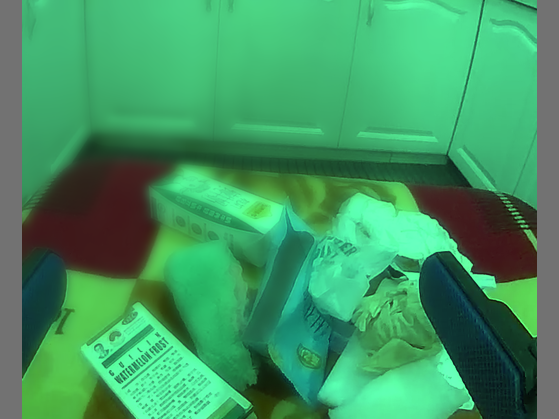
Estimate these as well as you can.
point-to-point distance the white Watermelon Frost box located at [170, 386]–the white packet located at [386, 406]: 12 centimeters
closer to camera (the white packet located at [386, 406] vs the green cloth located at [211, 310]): the white packet
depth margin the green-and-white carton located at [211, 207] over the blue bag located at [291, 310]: 11 centimeters
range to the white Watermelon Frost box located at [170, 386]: 22 centimeters
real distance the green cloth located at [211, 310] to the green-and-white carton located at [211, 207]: 11 centimeters
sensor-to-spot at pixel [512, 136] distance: 118 centimeters
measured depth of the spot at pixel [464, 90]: 146 centimeters
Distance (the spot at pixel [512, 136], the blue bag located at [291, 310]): 123 centimeters
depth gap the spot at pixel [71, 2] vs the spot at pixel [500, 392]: 97 centimeters
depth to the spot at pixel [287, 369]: 23 centimeters
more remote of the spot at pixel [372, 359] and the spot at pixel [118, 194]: the spot at pixel [118, 194]
